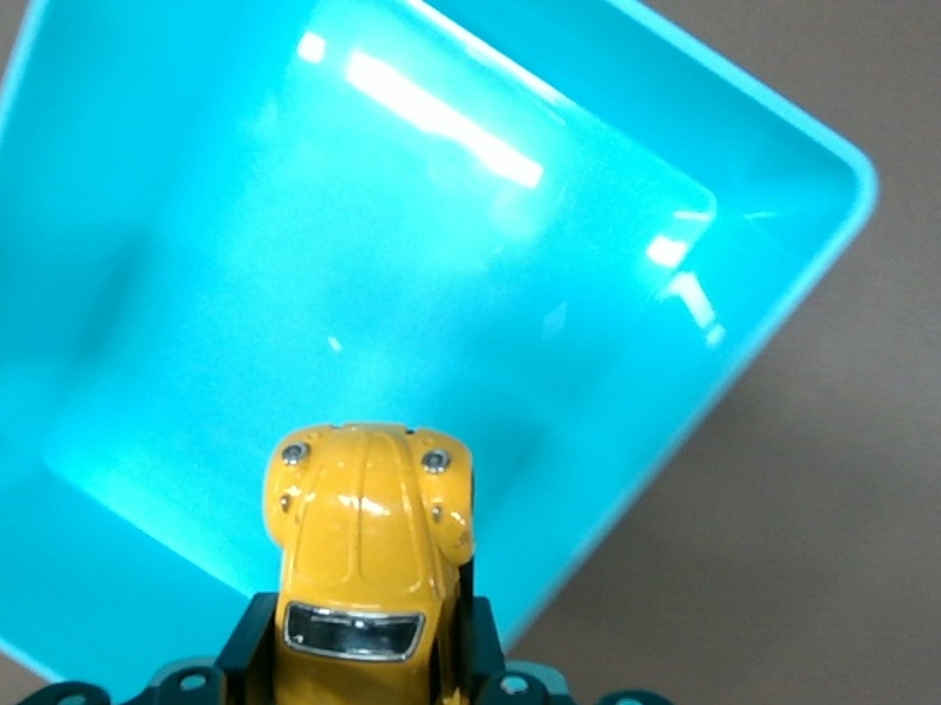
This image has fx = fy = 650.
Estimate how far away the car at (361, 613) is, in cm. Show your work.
Real span ≈ 4.0 cm
Edge pixels: (277, 615), (456, 612)
Apparent span = √((456 - 277)² + (615 - 612)²) = 179 px
Depth = focal length × real span / apparent span = 650 × 4.0 / 179 = 14.5 cm
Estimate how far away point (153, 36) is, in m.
0.240
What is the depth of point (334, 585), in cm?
14.0
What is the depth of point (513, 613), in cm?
26.6
